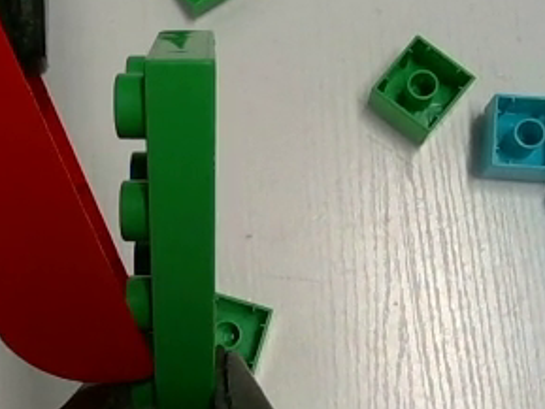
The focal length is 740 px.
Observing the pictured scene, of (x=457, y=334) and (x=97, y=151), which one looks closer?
(x=457, y=334)

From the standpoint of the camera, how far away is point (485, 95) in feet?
1.156

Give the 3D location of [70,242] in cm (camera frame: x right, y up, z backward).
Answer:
(-2.9, -0.5, -10.3)

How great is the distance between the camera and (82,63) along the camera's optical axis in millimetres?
359

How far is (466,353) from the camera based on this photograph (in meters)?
0.326

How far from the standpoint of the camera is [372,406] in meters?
0.321

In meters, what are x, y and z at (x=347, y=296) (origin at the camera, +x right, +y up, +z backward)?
(0.033, -0.042, -0.332)

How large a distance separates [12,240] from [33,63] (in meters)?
0.024

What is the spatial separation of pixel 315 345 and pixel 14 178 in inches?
9.64

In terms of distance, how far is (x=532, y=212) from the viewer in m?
0.340

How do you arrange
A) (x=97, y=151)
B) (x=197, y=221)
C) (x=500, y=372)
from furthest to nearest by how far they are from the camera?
1. (x=97, y=151)
2. (x=500, y=372)
3. (x=197, y=221)

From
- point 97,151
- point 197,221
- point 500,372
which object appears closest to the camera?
point 197,221

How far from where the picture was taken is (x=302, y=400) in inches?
12.66

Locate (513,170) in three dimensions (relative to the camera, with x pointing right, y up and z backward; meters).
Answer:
(0.102, 0.014, -0.327)

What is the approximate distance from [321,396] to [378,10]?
0.181 m

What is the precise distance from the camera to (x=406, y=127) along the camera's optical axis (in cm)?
33.8

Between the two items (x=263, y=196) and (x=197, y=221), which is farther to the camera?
(x=263, y=196)

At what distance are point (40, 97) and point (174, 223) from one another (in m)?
0.026

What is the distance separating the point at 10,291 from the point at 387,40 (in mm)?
284

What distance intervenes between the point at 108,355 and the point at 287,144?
0.243 metres

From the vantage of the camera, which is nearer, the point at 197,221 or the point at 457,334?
the point at 197,221

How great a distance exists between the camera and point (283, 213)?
1.118 feet

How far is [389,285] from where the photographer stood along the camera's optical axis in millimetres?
333
